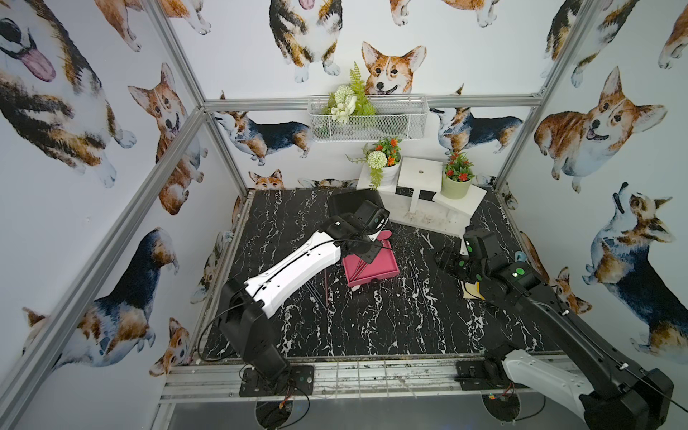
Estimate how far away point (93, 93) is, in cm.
55.6
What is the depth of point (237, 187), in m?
1.21
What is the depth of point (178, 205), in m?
0.81
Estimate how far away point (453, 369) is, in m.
0.78
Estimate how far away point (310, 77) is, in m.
0.89
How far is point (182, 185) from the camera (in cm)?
83.9
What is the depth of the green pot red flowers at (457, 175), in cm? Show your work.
Endpoints: (442, 172), (472, 178)
Physical size ≈ 9.9 cm
Apparent size = √((472 - 442)² + (178 - 172)²) = 31 px
Focal length ≈ 270 px
Distance from the camera = focal length · physical size / apparent size = 270 · 9.9 / 31 = 86.2 cm
